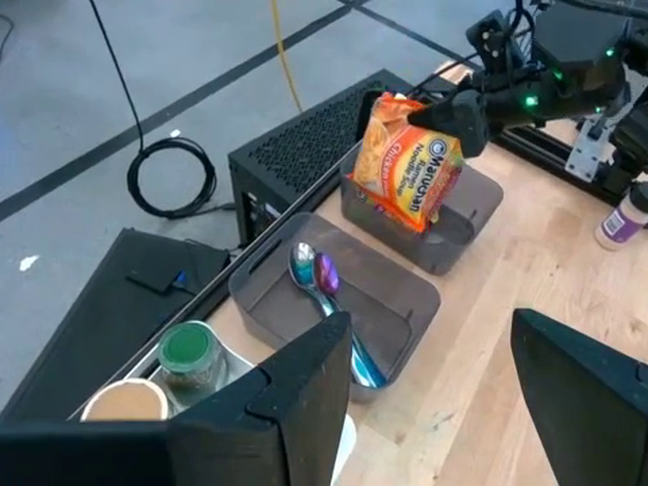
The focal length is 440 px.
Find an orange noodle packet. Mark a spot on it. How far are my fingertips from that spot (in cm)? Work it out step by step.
Where the fingertips would meet: pixel (428, 324), depth: about 11.0 cm
Orange noodle packet: pixel (411, 161), depth: about 50.6 cm
Ahead = object depth - fingertip depth = 50.6 - 11.0 = 39.6 cm
Right of the fingertips: about 1.6 cm
Down from the fingertips: about -11.9 cm
Total distance = sqrt(ahead^2 + right^2 + down^2) = sqrt(39.6^2 + 1.6^2 + (-11.9)^2) = 41.4 cm
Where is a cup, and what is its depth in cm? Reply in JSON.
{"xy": [130, 404], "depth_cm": 32.4}
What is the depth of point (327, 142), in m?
1.100
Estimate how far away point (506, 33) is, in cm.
39.6
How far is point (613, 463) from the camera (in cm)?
6.6
